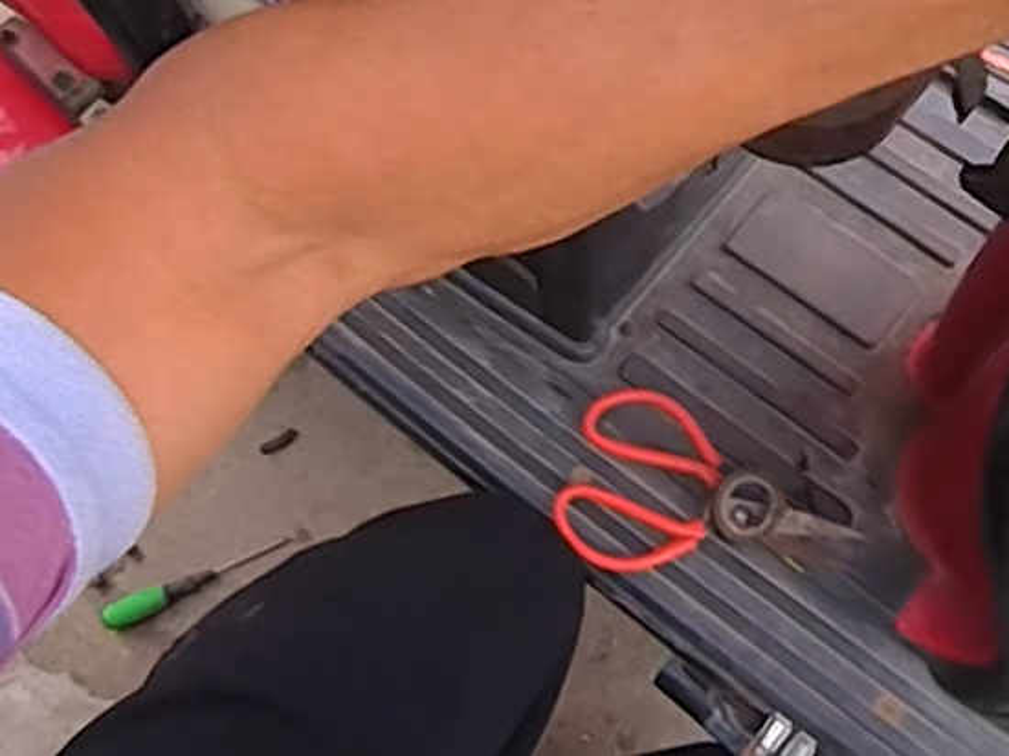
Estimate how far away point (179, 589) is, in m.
0.932
